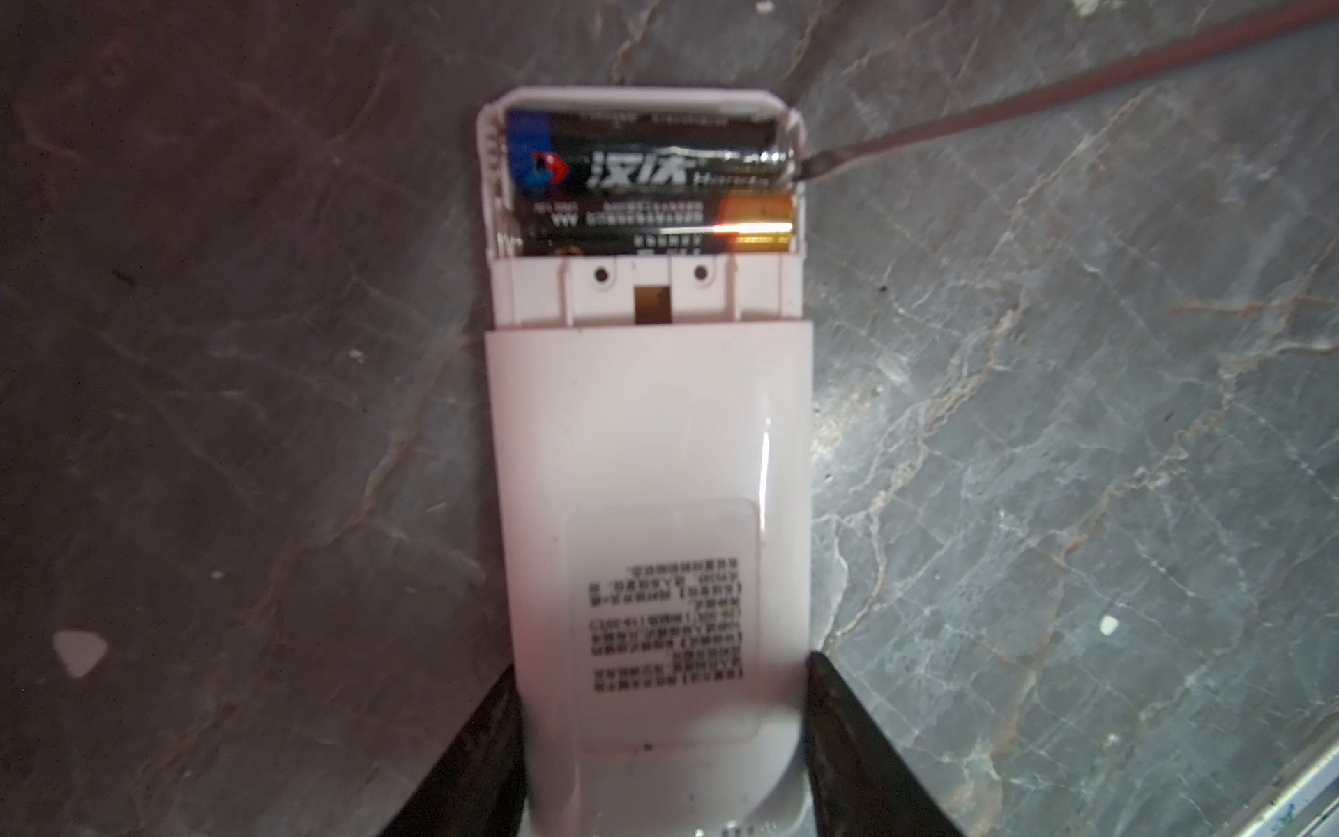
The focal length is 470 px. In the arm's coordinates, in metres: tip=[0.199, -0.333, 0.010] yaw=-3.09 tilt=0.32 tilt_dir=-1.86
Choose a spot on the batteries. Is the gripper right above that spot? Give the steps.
Batteries: pixel (646, 196)
Where the gripper would land: (659, 688)
Error right in the picture ≈ -0.003 m
Error up in the picture ≈ 0.085 m
Picture right, in the arm's axes = (cos(yaw), sin(yaw)) = (cos(-3.09), sin(-3.09)) = (-0.999, -0.052)
Picture up, in the arm's axes = (-sin(yaw), cos(yaw)) = (0.052, -0.999)
Move = error right × picture right + error up × picture up = -0.003 × (-0.999, -0.052) + 0.085 × (0.052, -0.999) = (0.007, -0.085) m
Target = tip + move = (0.199, -0.333) + (0.007, -0.085) = (0.206, -0.418) m
Length of the move = √(0.007² + (-0.085)²) = 0.085 m
Lined up (within 0.02 m)? 0.085 ≥ 0.02, so no
